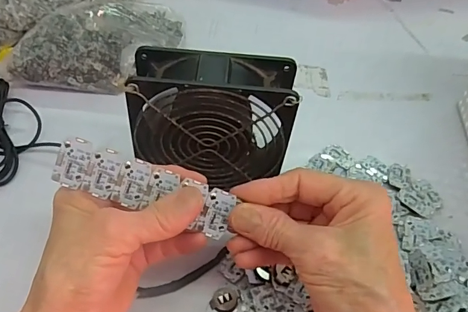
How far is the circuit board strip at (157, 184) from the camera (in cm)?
23.9
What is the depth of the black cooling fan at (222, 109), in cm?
32.0
